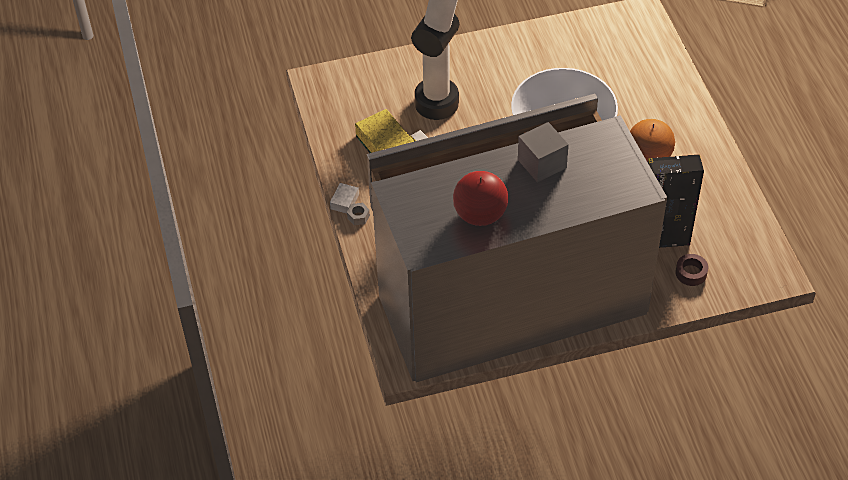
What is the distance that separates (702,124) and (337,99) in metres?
0.63

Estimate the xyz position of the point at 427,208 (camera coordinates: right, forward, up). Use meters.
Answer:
(0.005, 2.196, 0.045)

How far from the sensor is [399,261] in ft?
7.13

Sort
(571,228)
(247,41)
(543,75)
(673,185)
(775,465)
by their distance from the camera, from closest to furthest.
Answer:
(571,228) < (673,185) < (543,75) < (775,465) < (247,41)

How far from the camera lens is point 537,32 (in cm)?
280.5

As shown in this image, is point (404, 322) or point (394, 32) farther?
point (394, 32)

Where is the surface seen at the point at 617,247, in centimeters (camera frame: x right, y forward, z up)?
(28.1, 224.8, -1.1)

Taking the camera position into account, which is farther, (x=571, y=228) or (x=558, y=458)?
(x=558, y=458)

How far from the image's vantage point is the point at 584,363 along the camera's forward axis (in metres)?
3.37

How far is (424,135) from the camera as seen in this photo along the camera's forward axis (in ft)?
8.61

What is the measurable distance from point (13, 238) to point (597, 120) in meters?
1.77

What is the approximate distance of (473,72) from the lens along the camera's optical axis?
2.75 metres

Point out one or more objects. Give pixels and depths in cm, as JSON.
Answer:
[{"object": "block", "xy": [344, 197], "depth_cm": 255.1}]

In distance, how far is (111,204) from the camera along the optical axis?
367.2cm

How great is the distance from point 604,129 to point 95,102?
1939 mm

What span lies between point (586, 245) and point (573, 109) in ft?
0.77

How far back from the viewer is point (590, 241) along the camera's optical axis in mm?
2214

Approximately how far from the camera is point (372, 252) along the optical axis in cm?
250.2
